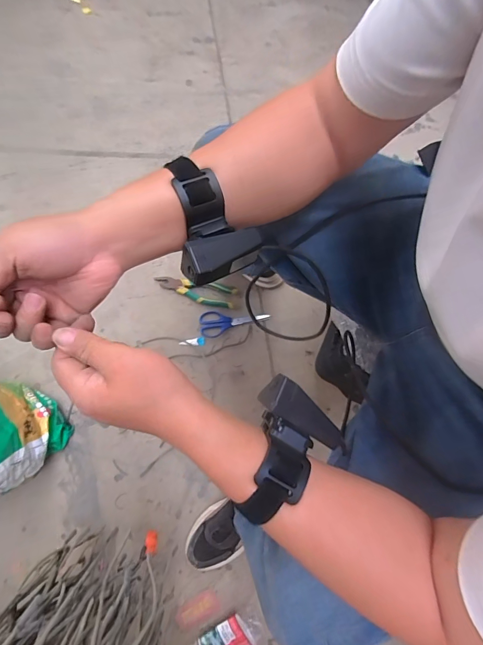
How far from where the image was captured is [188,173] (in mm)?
286

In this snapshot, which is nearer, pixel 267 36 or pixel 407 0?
pixel 407 0

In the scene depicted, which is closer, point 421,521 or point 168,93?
point 421,521

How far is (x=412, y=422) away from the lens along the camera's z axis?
0.401 m

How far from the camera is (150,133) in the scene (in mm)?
947

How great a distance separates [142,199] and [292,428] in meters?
0.215

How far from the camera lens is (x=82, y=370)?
0.867 feet

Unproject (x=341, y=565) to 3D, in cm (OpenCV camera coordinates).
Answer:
(6.7, 16.3, 24.1)

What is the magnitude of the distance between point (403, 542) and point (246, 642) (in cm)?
67.3

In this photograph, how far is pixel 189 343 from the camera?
2.781ft

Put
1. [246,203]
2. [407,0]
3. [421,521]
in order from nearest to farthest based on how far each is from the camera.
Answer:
[407,0] < [421,521] < [246,203]

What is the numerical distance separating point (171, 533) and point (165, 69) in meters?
1.207

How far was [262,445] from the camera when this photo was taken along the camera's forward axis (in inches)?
10.34

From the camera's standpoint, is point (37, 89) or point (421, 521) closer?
point (421, 521)

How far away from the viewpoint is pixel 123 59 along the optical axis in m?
1.008

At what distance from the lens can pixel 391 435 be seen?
386mm

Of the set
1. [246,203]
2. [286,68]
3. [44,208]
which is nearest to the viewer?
[246,203]

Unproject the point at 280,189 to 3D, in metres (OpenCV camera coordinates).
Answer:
(0.034, -0.118, 0.317)

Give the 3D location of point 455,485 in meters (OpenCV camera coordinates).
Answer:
(0.199, 0.152, 0.338)

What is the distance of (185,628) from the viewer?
718mm

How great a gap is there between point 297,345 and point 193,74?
0.817 meters

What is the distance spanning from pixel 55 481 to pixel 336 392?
65.8cm

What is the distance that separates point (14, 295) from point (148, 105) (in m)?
0.923
